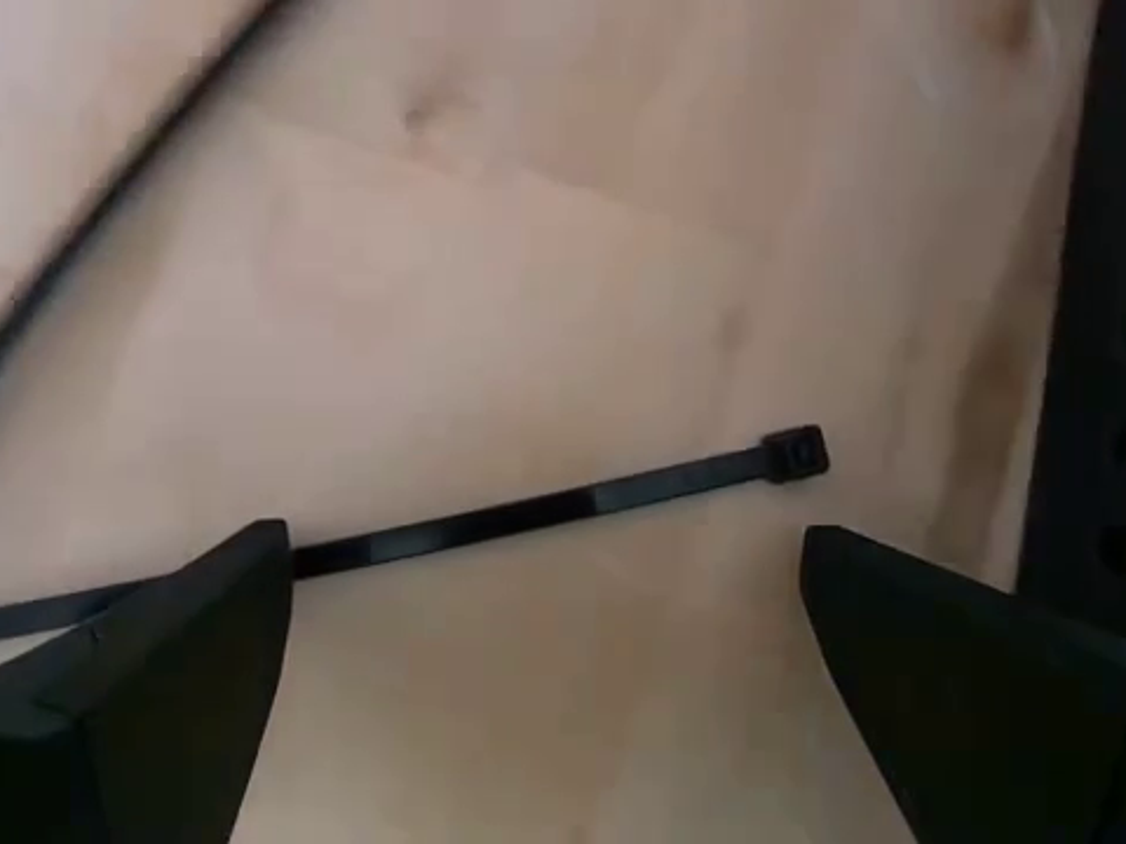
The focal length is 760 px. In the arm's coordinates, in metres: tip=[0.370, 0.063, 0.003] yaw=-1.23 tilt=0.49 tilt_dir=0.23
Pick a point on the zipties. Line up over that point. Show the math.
Zipties: at (554, 505)
Where the gripper would land: (558, 561)
Offset right in the image ≈ -0.001 m
Offset up in the image ≈ 0.008 m
Image right, in the arm's axes = (cos(yaw), sin(yaw)) = (cos(-1.23), sin(-1.23)) = (0.334, -0.942)
Image up, in the arm's axes = (-sin(yaw), cos(yaw)) = (0.942, 0.334)
Move = offset right × image right + offset up × image up = -0.001 × (0.334, -0.942) + 0.008 × (0.942, 0.334) = (0.007, 0.004) m
New position = tip + move = (0.370, 0.063) + (0.007, 0.004) = (0.377, 0.067) m
Length of the move = √(0.007² + 0.004²) = 0.008 m
Already lined up (within 0.02 m)? 0.008 < 0.02, so yes
